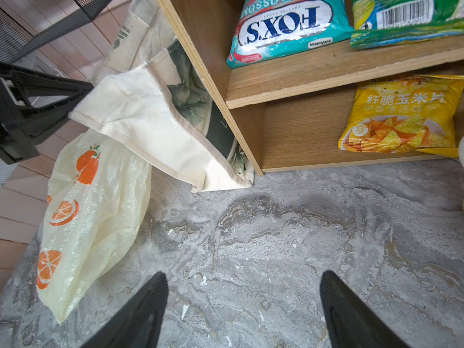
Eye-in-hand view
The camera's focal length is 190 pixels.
Moving from the teal packet at x=288, y=29 to the green packet at x=430, y=18, does the horizontal pixel coordinate increase?
Answer: yes
Sweeping across the image from its left edge, which of the green packet at x=430, y=18 or the teal packet at x=288, y=29 would the gripper draw level with first?
Answer: the teal packet
